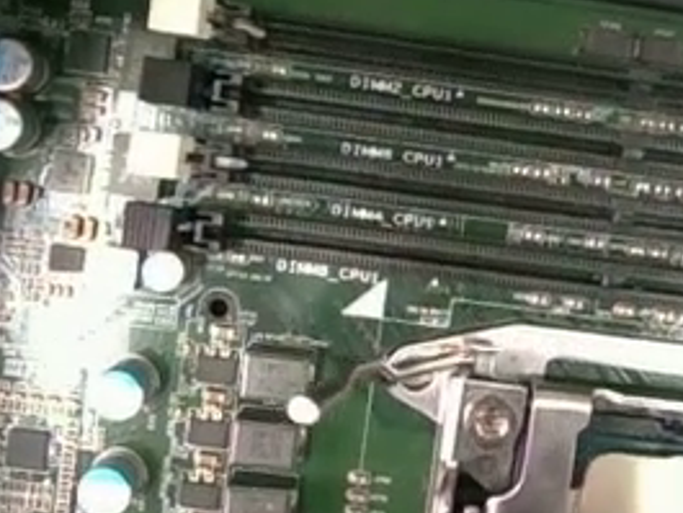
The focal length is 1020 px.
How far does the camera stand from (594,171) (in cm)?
16.2

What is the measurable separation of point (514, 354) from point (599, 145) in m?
0.036

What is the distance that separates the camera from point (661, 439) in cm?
16.1

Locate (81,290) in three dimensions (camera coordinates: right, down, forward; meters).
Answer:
(-0.041, 0.005, 0.168)

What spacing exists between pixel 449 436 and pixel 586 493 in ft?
0.077

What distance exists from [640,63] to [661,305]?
40 millimetres

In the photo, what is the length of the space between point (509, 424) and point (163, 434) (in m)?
0.055

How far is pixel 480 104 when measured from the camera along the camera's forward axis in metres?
0.161

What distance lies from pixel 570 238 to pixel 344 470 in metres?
0.053

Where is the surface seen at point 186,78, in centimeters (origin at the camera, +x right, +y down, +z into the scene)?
(-2.2, -2.5, 14.6)

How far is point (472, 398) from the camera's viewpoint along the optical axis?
0.163 m

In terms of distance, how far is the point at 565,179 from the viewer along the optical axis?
162 mm

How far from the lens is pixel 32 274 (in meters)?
0.168

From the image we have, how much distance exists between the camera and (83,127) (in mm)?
165

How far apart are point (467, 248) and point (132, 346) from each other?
5.6 centimetres

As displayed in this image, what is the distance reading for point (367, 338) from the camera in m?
0.167

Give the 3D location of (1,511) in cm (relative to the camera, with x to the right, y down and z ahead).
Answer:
(-5.4, 4.1, 17.2)

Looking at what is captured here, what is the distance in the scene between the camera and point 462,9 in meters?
0.161
